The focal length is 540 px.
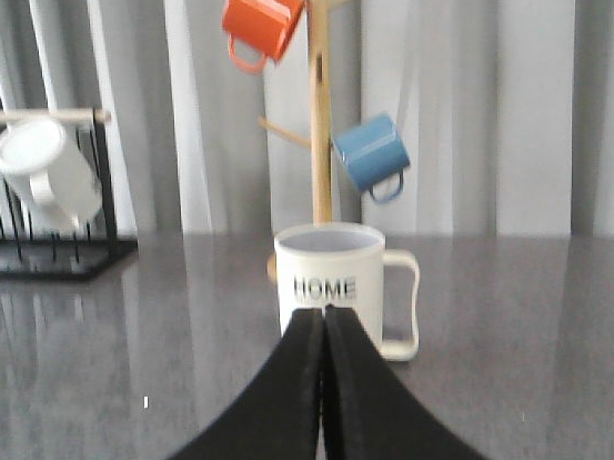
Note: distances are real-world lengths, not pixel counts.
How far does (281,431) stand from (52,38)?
85.7cm

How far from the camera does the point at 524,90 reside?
26.13 inches

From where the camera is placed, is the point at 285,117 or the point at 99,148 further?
the point at 285,117

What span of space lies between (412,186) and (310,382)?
2.172ft

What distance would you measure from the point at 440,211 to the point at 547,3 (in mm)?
282

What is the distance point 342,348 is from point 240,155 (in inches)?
28.24

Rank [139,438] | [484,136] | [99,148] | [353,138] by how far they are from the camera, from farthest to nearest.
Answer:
[484,136]
[99,148]
[353,138]
[139,438]

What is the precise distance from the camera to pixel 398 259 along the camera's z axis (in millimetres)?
390

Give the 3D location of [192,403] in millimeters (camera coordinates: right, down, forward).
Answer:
(-77, 118, 378)

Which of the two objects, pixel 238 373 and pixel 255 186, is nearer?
pixel 238 373

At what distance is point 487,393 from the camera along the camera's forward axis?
0.369 metres

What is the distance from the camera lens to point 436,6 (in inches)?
26.06

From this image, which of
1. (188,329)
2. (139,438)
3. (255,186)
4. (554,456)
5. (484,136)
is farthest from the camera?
(255,186)

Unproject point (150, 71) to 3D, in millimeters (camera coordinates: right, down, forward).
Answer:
(-224, -227, 788)

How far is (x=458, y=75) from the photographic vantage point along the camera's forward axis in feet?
2.246

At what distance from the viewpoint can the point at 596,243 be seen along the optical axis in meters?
0.665

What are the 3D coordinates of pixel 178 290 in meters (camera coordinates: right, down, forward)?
(-0.135, 0.063, 0.579)

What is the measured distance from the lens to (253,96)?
763 millimetres

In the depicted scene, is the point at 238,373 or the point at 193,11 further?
the point at 193,11

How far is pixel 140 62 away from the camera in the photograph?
2.590 ft

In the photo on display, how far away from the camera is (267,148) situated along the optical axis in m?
0.779

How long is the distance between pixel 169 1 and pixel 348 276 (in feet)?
1.732

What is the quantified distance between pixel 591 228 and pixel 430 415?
2.381 feet
